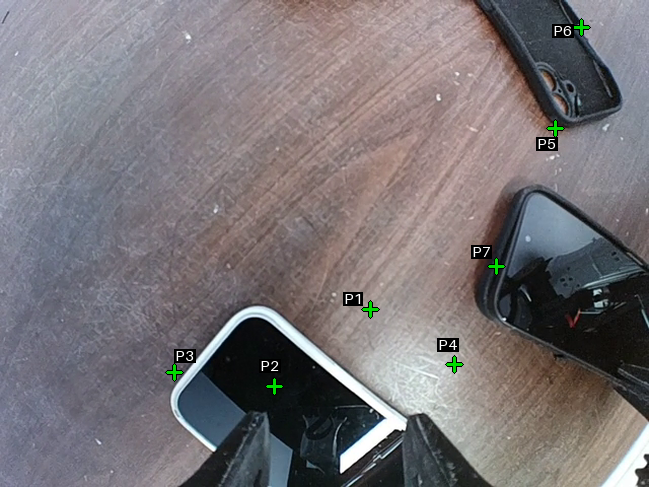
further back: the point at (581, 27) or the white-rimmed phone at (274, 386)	the point at (581, 27)
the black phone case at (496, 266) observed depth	152 millimetres
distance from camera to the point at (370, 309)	160 millimetres
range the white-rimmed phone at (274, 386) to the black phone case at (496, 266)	119 millimetres
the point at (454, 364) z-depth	159 millimetres
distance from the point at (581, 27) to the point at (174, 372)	355 millimetres
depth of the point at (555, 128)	167 millimetres
